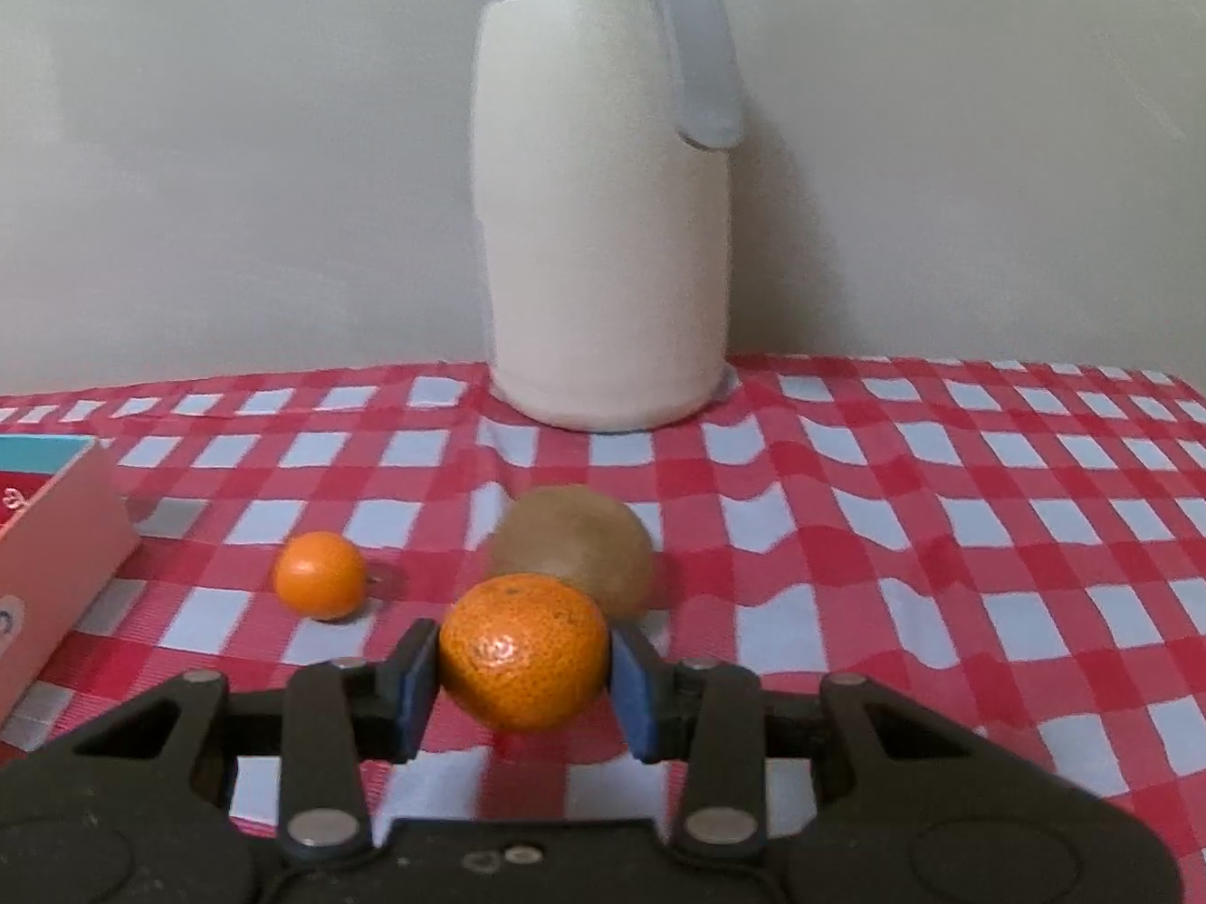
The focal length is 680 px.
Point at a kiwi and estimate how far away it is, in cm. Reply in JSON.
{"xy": [579, 537], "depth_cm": 19.9}
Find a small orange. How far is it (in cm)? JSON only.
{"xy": [317, 577], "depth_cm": 21.5}
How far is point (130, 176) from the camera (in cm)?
40.1
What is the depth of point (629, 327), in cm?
29.1
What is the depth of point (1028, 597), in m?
0.197
